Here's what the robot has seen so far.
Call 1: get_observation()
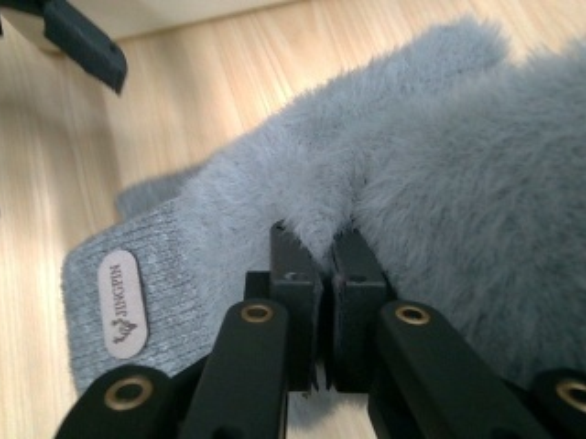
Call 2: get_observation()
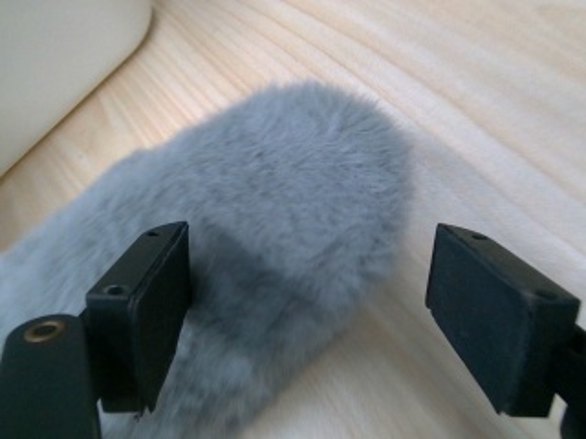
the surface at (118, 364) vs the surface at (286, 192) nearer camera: The surface at (118, 364).
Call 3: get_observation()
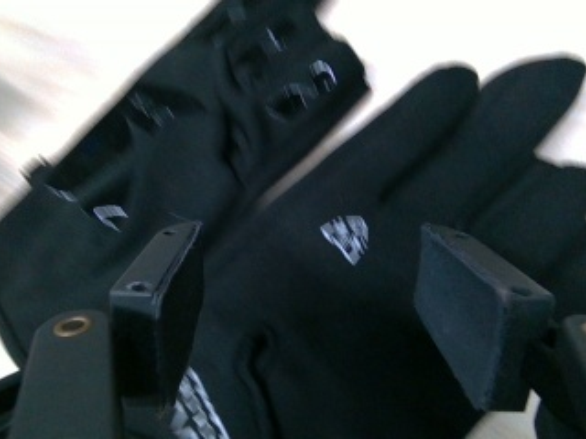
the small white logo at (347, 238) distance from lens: 13 centimeters.
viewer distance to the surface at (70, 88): 22 centimeters.
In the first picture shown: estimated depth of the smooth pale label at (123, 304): 21 centimeters.
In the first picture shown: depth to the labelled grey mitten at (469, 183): 9 centimeters.
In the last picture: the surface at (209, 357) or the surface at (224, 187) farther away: The surface at (224, 187).
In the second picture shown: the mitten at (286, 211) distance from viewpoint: 13 centimeters.
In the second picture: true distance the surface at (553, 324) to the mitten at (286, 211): 8 centimeters.
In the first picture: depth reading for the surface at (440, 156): 9 centimeters.
